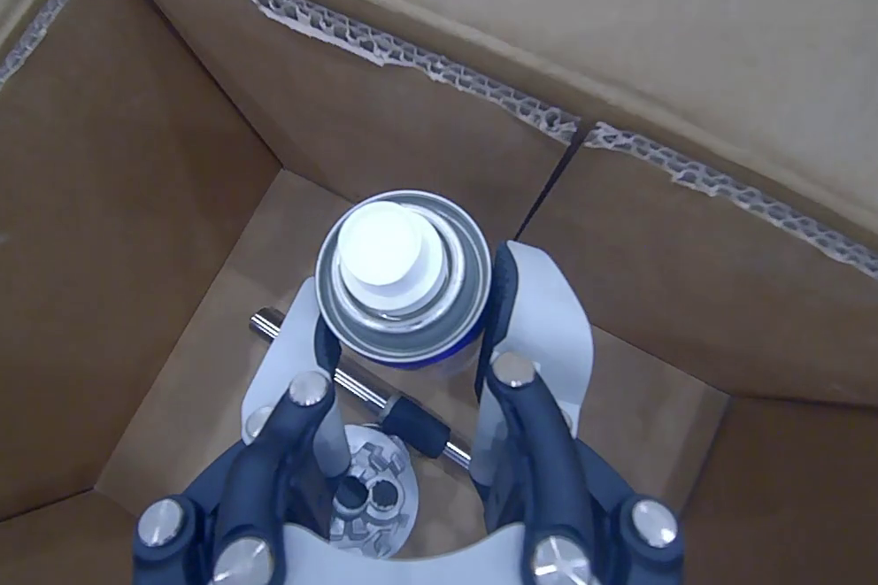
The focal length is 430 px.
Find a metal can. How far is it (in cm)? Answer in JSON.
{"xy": [404, 270], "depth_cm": 8.9}
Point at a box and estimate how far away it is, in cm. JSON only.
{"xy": [128, 124], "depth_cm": 15.7}
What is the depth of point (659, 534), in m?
0.061
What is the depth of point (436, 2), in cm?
9.3
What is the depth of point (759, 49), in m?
0.076
